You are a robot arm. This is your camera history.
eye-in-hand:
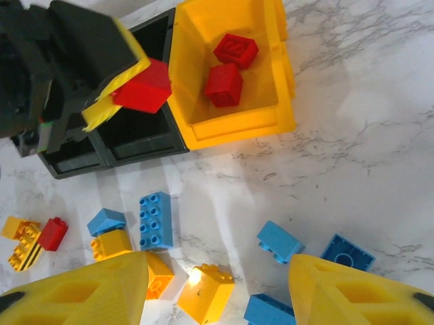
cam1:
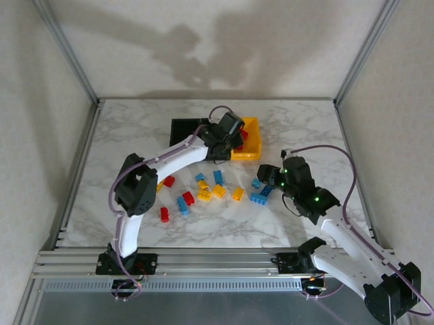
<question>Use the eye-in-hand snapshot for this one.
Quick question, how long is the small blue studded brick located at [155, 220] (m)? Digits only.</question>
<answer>0.063</answer>
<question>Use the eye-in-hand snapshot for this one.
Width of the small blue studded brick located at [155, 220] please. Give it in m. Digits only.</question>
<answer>0.037</answer>
